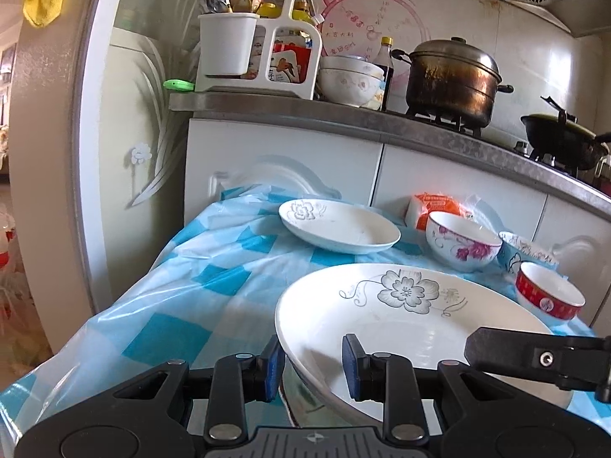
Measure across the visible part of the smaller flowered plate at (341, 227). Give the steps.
Actual size ≈ 16.5 cm
Opposite edges: (279, 215), (399, 238)
Apparent size = sqrt((399 - 279)^2 + (238 - 215)^2) = 122 px
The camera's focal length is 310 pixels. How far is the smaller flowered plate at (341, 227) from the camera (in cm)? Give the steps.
Depth = focal length * actual size / apparent size = 310 * 16.5 / 122 = 41.9 cm
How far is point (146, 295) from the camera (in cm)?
22.1
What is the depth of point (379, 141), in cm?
50.2
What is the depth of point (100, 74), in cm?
27.2
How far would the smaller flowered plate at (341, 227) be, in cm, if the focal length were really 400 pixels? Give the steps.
Depth = focal length * actual size / apparent size = 400 * 16.5 / 122 = 54.1 cm
